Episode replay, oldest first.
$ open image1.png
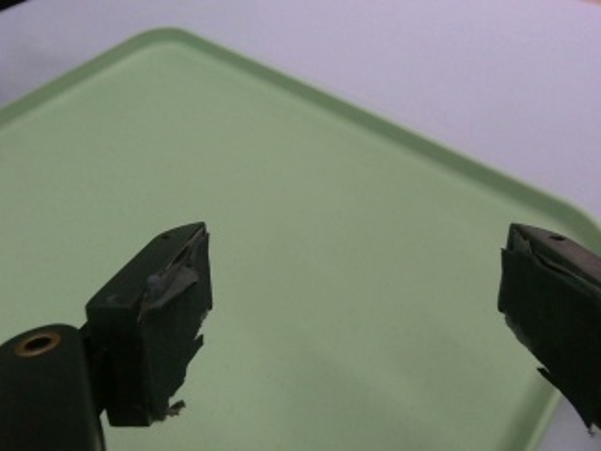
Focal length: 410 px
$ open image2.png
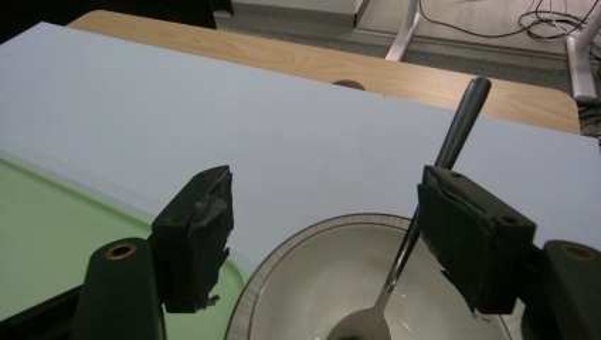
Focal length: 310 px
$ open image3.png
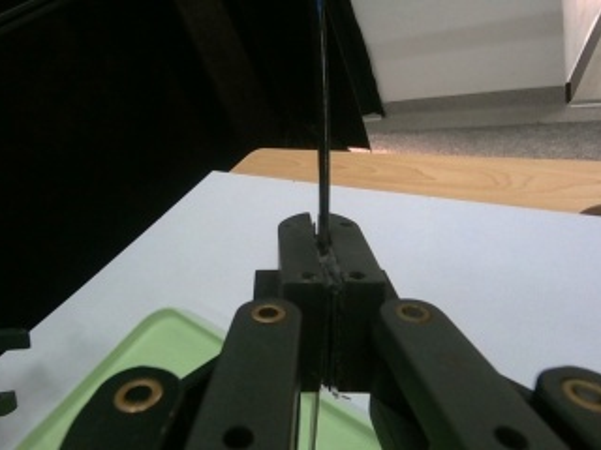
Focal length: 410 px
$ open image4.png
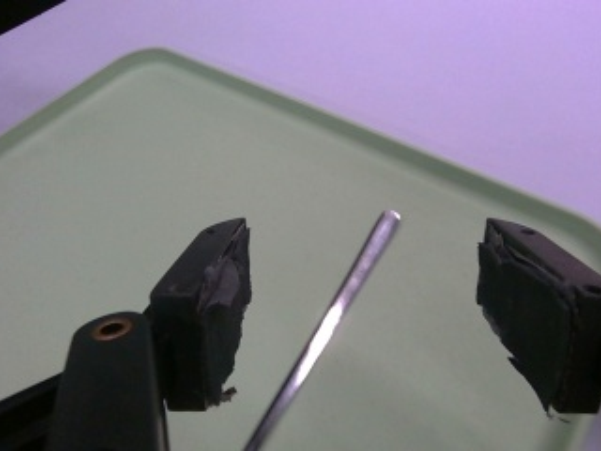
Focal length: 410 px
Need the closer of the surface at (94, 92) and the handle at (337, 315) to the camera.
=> The handle at (337, 315)
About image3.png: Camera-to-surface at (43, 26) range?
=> 1.02 metres
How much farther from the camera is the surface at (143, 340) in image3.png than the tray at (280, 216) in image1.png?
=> 0.20 metres
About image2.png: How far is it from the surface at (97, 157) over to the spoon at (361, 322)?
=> 0.30 metres
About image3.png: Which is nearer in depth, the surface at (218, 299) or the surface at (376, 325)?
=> The surface at (376, 325)
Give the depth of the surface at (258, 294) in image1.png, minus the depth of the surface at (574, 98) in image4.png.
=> -0.03 metres
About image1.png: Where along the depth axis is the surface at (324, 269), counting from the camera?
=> 0.21 metres
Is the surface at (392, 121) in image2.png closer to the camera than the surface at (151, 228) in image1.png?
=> No
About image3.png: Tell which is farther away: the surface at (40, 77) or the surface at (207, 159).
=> The surface at (207, 159)
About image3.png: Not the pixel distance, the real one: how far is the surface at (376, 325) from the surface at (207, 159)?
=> 1.49 metres
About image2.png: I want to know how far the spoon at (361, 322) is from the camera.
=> 0.19 metres
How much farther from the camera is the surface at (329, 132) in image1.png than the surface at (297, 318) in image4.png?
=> 0.07 metres
